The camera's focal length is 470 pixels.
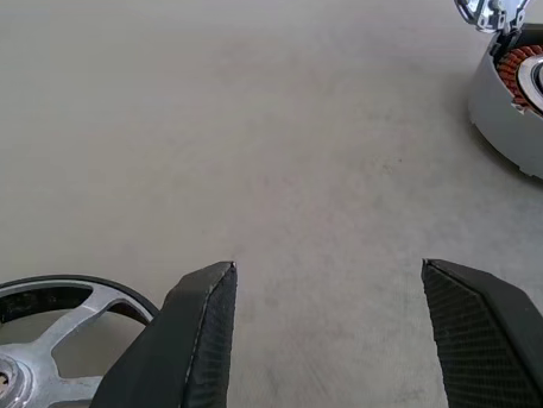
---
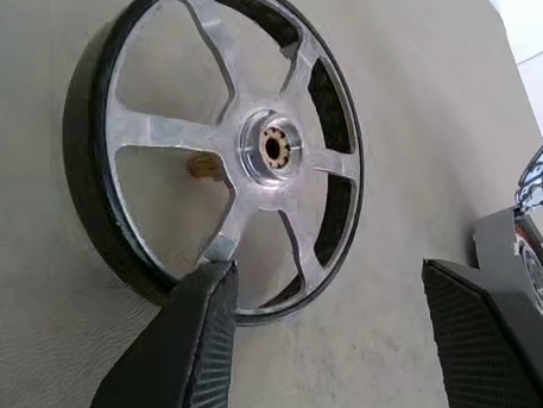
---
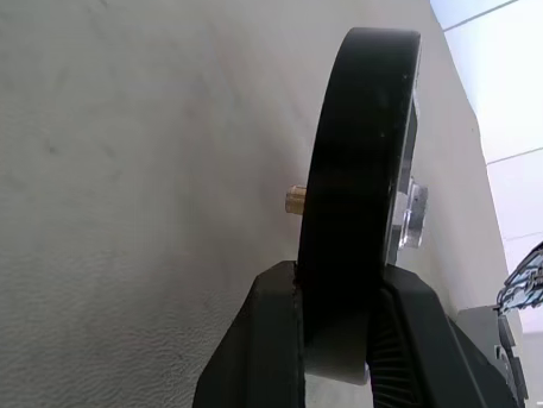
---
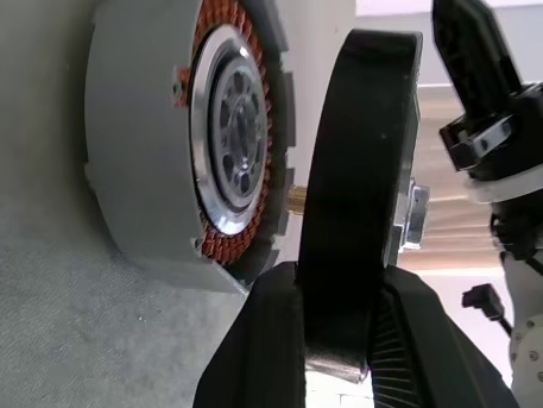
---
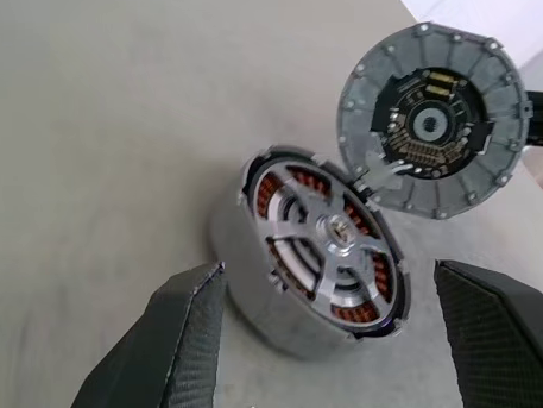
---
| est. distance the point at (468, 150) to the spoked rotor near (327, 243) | 8.0 cm |
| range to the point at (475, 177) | 21.7 cm |
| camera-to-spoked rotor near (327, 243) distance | 20.2 cm |
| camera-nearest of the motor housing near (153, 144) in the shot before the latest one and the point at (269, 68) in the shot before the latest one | the motor housing near (153, 144) in the shot before the latest one |
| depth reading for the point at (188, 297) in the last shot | 7.7 cm |
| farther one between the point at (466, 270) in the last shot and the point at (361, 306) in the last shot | the point at (361, 306) in the last shot |
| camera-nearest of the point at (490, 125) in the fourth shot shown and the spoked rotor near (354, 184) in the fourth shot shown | the spoked rotor near (354, 184) in the fourth shot shown |
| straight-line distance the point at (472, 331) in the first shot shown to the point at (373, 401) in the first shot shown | 7.1 cm |
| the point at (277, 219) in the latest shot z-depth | 19.1 cm |
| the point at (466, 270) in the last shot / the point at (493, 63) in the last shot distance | 14.2 cm |
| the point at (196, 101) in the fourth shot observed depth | 11.8 cm |
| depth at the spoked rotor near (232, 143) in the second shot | 11.3 cm |
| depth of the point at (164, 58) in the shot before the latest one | 10.5 cm |
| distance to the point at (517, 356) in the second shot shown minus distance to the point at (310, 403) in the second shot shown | -7.5 cm |
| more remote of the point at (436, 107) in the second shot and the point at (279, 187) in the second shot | the point at (436, 107) in the second shot |
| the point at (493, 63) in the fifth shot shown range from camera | 20.1 cm |
